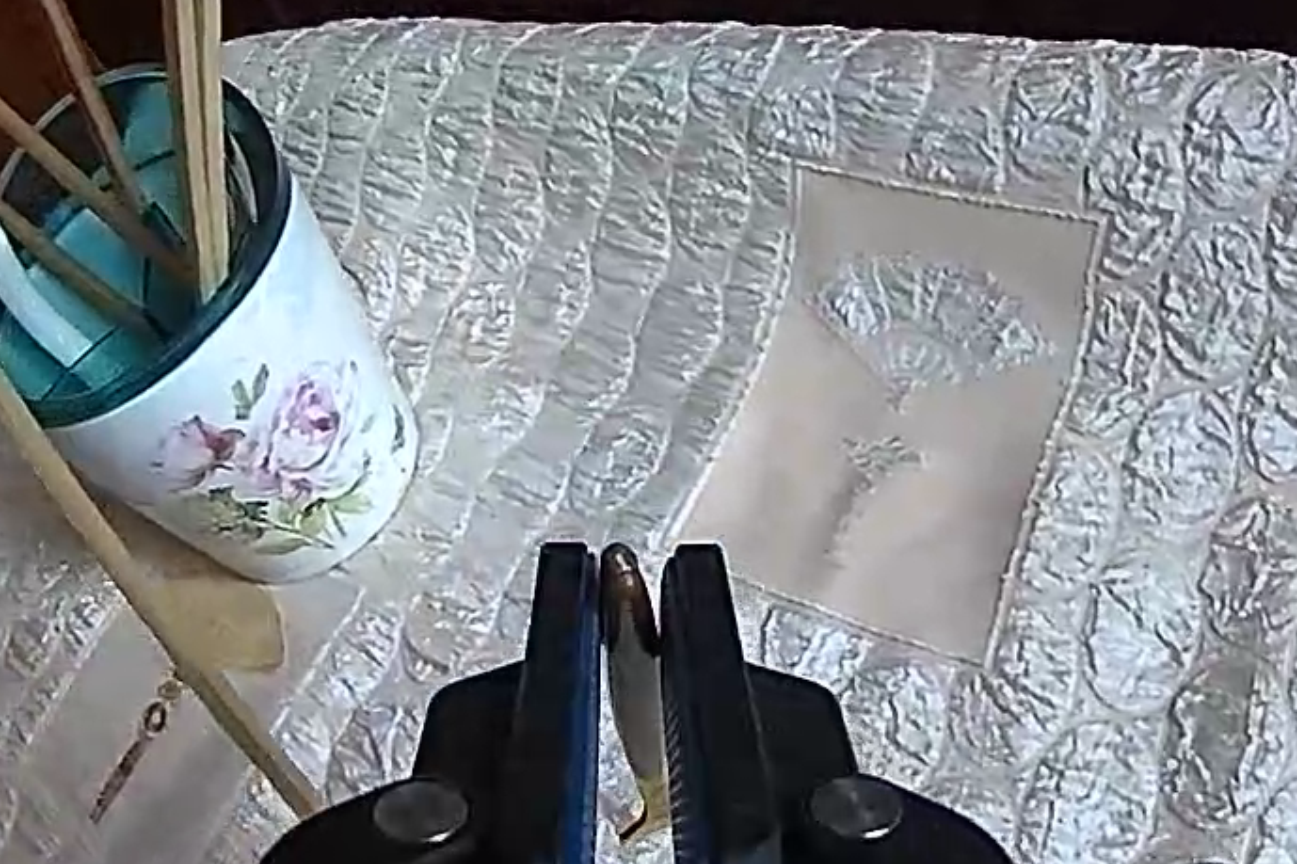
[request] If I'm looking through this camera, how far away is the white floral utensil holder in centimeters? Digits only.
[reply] 33.5
